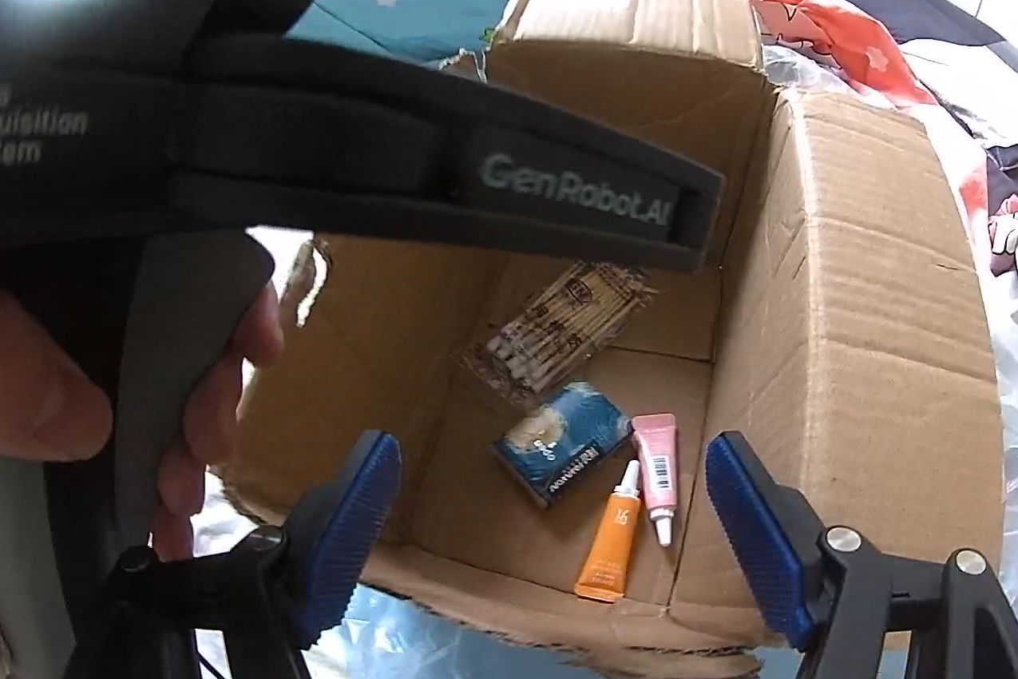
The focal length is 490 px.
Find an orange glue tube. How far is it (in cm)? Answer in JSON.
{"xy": [604, 569], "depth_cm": 22.5}
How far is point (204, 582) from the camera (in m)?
0.06
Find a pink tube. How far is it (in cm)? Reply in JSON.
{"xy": [653, 429], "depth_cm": 26.9}
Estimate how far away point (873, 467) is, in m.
0.11
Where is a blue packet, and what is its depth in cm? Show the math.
Location: (564, 436)
Edge pixels: (517, 478), (609, 400)
Apparent size = sqrt((609 - 517)**2 + (478 - 400)**2) = 121 px
True size ~ 6.5 cm
Depth = focal length * true size / apparent size = 490 * 6.5 / 121 = 26.3 cm
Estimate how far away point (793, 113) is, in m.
0.19
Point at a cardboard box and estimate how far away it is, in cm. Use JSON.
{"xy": [830, 331], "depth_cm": 12.9}
